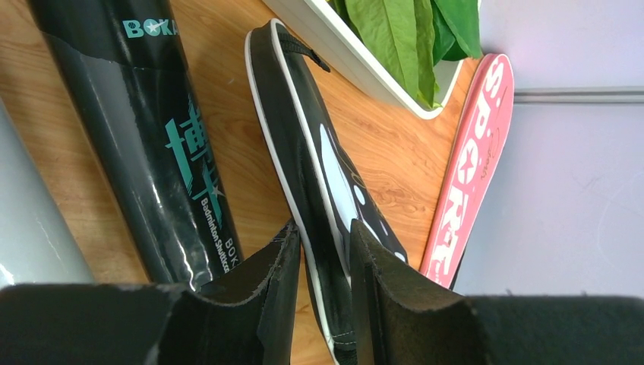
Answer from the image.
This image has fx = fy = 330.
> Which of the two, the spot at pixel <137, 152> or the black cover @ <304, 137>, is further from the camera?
the spot at pixel <137, 152>
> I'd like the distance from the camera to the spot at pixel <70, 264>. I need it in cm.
17cm
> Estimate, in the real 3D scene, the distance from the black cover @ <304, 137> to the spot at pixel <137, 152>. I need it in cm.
10cm
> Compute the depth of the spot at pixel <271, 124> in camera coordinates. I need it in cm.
14cm
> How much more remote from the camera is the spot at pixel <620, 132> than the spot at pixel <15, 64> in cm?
51cm
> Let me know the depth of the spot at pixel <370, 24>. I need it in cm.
31cm
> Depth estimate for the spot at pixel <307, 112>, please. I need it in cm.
15cm
